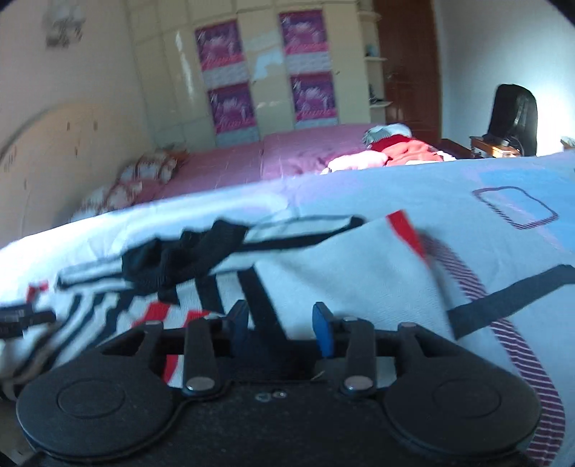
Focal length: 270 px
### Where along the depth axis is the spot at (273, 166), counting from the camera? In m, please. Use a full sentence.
The distance between the lens and the spot at (273, 166) is 1.18 m.

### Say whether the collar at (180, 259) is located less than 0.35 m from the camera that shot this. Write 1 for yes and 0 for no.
1

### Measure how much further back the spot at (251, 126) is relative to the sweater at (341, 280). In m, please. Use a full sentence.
How much farther the spot at (251, 126) is than the sweater at (341, 280) from the camera: 2.06 m.

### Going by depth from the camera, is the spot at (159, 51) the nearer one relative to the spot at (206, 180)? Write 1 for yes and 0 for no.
0

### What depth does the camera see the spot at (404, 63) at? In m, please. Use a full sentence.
In this image, the depth of the spot at (404, 63) is roughly 2.30 m.

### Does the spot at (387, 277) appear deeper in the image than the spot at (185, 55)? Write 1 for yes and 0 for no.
0

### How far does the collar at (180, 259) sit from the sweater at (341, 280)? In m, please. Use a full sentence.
The distance from the sweater at (341, 280) to the collar at (180, 259) is 0.16 m.

